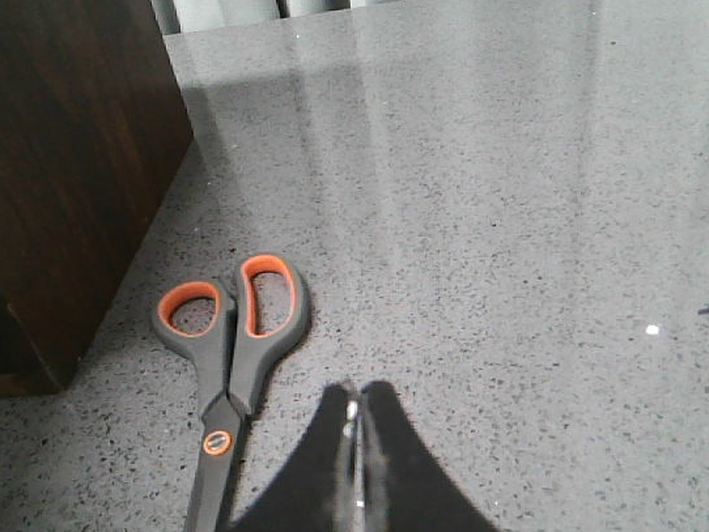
what depth is the surface at <519, 235> at
A) 343 millimeters
B) 237 millimeters
A
Tell which is farther away: the surface at <523, 323> or the surface at <704, 15>.
A) the surface at <523, 323>
B) the surface at <704, 15>
B
How far away from the viewer does the surface at <139, 154> sit?
A) 279 millimeters
B) 784 millimeters
C) 556 millimeters
D) 394 millimeters
D
Of the surface at <183, 15> and the surface at <136, 251>, which is a longer way from the camera?
A) the surface at <183, 15>
B) the surface at <136, 251>
A
If you stretched a string from the surface at <519, 235> straight to the surface at <139, 154>, how long would it be?
A) 806 millimeters
B) 232 millimeters
C) 433 millimeters
D) 125 millimeters
B
What depth does the camera see the surface at <49, 188> at?
A) 136 millimeters
B) 63 millimeters
C) 294 millimeters
D) 29 millimeters
C
